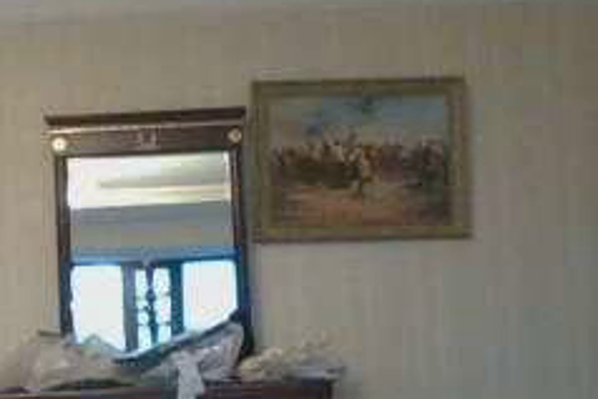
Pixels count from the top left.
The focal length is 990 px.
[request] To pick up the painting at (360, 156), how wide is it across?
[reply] That'd be about 81 centimetres.
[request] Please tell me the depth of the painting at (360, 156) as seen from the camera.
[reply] About 376 centimetres from the camera.
